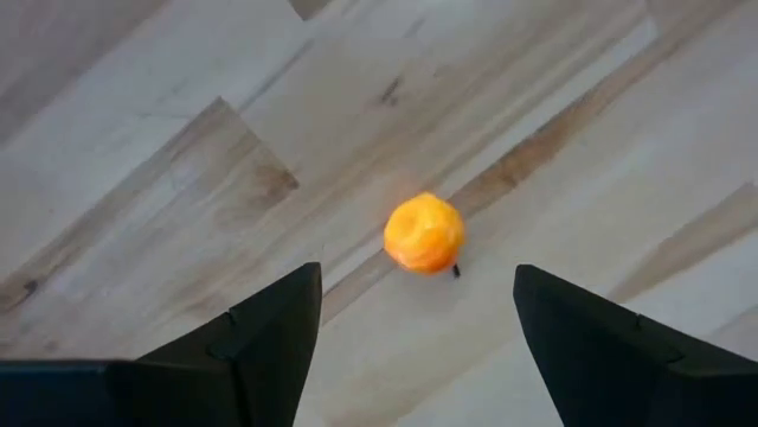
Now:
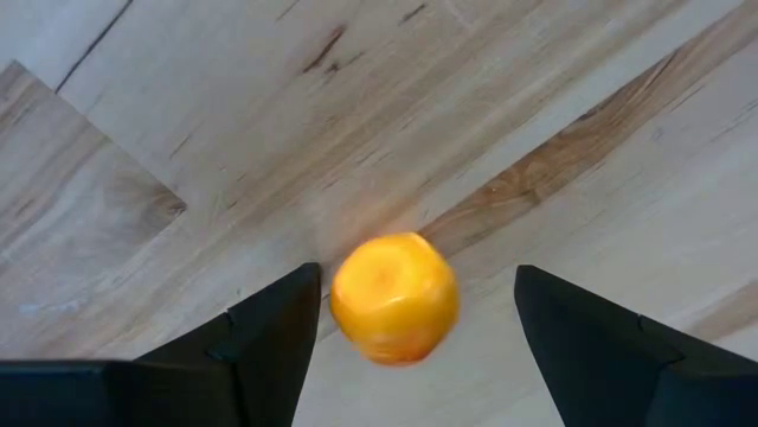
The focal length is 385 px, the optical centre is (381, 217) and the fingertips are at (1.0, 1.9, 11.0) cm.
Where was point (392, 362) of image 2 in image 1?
[420, 271]
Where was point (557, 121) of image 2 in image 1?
[522, 133]
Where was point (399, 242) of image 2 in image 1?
[423, 200]
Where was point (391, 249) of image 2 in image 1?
[417, 204]
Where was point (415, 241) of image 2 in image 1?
[432, 199]
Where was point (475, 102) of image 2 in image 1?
[474, 122]
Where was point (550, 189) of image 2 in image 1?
[522, 176]
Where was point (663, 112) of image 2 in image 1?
[585, 128]
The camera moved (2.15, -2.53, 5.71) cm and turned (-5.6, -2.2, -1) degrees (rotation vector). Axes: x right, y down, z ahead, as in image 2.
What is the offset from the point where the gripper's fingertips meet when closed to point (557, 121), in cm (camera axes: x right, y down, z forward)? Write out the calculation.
In image 1: (522, 133)
Lens distortion: small
Corrected for the turn = (522, 133) rotated by (5.6, 2.2, 1) degrees = (545, 94)
Parallax in y = 94 − 121 = -27 px
Pixels from centre = 94 − 217 = -123 px
Depth = (focal length × move down − pixels from centre × move ahead) ÷ parallax = (385 × (-2.53) − (-123) × 5.71) ÷ (-27) = (-974.05 − (-702.33)) ÷ (-27) = -271.72 ÷ (-27) = 10.1 cm
Right of the camera = (x − centre x) × depth ÷ focal length = (557 − 381) × 10.1 ÷ 385 = 4.6 cm
Down from the camera = (y − centre y) × depth ÷ focal length = (121 − 217) × 10.1 ÷ 385 = -2.5 cm
From the fingertips = (right, down, depth) − fingertips = (4.6, -2.5, 10.1) − (1.0, 1.9, 11.0) = (3.6, -4.4, -0.9) cm
Between the fingers? no
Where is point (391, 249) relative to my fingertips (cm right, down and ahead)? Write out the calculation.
In image 1: (417, 204)
Lens distortion: small
Corrected for the turn = (417, 204) rotated by (5.6, 2.2, 1) degrees = (433, 167)
Parallax in y = 167 − 249 = -82 px
Pixels from centre = 167 − 217 = -50 px
Depth = (focal length × move down − pixels from centre × move ahead) ÷ parallax = (385 × (-2.53) − (-50) × 5.71) ÷ (-82) = (-974.05 − (-285.5)) ÷ (-82) = -688.55 ÷ (-82) = 8.4 cm
Right of the camera = (x − centre x) × depth ÷ focal length = (391 − 381) × 8.4 ÷ 385 = 0.2 cm
Down from the camera = (y − centre y) × depth ÷ focal length = (249 − 217) × 8.4 ÷ 385 = 0.7 cm
From the fingertips = (right, down, depth) − fingertips = (0.2, 0.7, 8.4) − (1.0, 1.9, 11.0) = (-0.8, -1.2, -2.6) cm
Between the fingers? no
